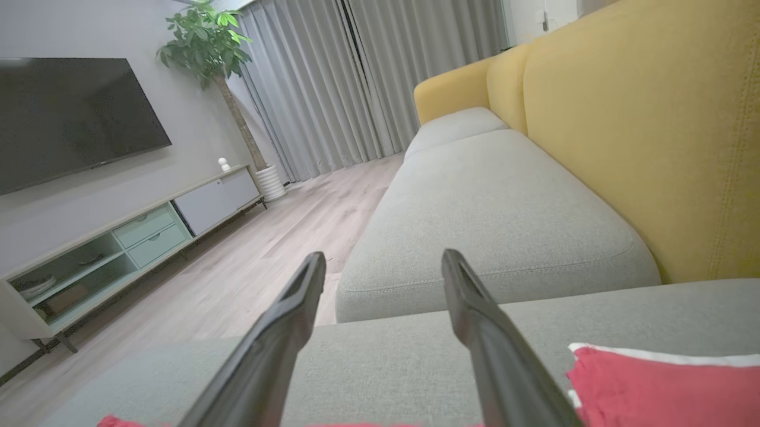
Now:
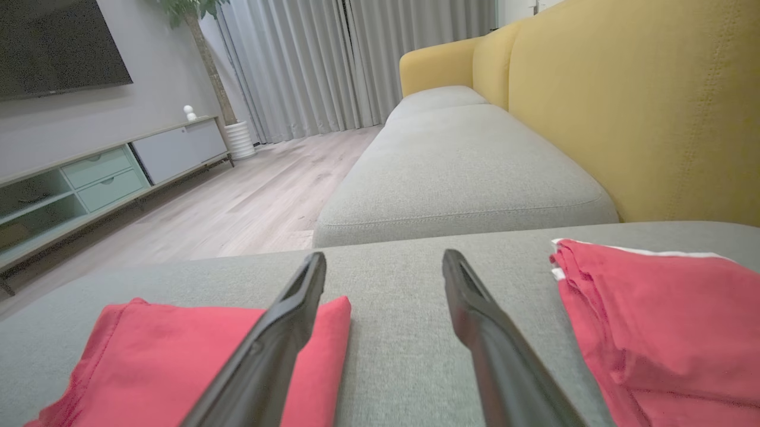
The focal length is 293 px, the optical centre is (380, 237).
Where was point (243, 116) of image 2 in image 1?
[272, 160]
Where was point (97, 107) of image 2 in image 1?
[142, 170]
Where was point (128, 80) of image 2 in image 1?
[168, 143]
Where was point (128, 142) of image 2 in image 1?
[170, 200]
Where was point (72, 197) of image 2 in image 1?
[124, 256]
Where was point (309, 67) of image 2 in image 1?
[328, 107]
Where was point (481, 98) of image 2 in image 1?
[499, 122]
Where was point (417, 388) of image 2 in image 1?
out of view
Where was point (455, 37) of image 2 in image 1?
[466, 56]
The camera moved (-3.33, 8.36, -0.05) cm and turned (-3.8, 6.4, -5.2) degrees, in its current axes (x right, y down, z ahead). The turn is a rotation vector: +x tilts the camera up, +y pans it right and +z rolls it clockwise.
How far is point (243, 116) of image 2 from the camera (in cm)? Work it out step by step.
Same point in image 1: (272, 160)
Lens distortion: small
Corrected for the turn = (272, 160) rotated by (3.8, -6.4, 5.2) degrees = (239, 123)
Parallax in y = 123 - 116 = 7 px, too small to triangulate
Depth by eye ≈ 355.7 cm
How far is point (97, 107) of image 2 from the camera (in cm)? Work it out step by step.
Same point in image 1: (142, 170)
Lens distortion: too large to triangulate
Depth by eye ≈ 201.1 cm
